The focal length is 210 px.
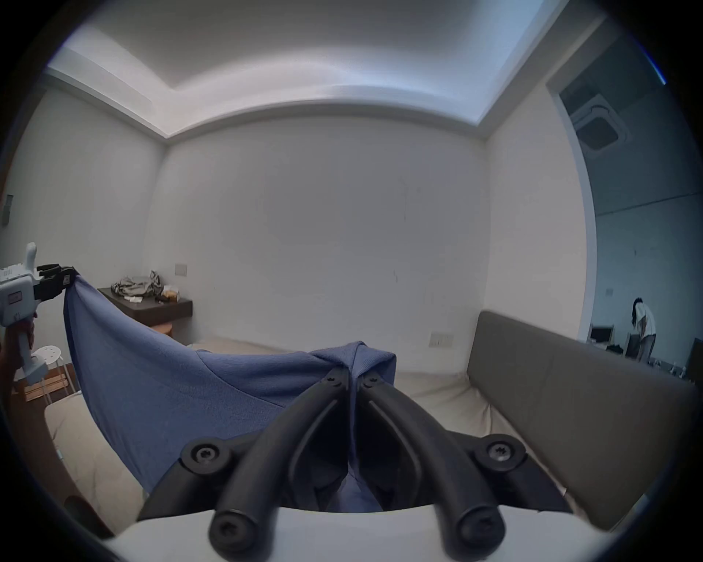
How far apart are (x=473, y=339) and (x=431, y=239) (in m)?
0.780

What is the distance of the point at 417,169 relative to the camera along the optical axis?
1.316 metres

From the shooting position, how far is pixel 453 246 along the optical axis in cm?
132.4

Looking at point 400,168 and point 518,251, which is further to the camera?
point 400,168

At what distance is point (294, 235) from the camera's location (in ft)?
4.584

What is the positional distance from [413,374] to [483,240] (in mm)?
1083

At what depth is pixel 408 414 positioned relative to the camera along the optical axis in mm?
65

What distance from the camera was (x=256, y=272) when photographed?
1.427 metres

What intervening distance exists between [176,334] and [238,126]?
6.766 ft

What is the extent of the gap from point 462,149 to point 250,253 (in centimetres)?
183.0

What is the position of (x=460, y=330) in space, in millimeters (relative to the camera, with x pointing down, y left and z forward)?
(354, -789, 1342)

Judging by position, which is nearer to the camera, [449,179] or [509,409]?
[509,409]

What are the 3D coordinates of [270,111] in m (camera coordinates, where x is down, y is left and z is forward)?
(-1.416, 0.666, 1.266)

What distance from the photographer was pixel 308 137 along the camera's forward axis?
1359mm

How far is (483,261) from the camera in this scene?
1311 millimetres

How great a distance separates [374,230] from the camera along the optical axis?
1.359m

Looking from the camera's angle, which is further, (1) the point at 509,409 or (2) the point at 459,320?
(2) the point at 459,320

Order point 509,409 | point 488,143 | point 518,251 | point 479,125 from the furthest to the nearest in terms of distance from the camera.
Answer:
point 488,143 > point 479,125 > point 518,251 > point 509,409

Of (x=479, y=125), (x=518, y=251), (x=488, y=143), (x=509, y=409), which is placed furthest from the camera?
(x=488, y=143)

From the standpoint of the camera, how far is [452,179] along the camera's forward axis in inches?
51.17

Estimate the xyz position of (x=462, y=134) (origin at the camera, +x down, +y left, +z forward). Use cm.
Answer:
(-120.6, -91.8, 126.9)

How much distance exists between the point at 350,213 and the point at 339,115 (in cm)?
88.1

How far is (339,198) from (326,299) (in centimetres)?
70.1
